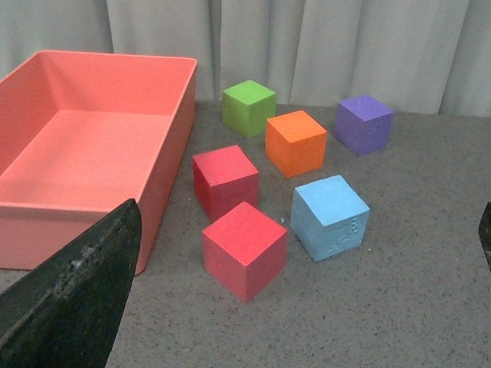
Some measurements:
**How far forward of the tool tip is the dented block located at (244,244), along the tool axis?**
0.20 m

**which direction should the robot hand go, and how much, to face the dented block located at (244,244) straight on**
Left by 0.03 m; down by 0.20 m

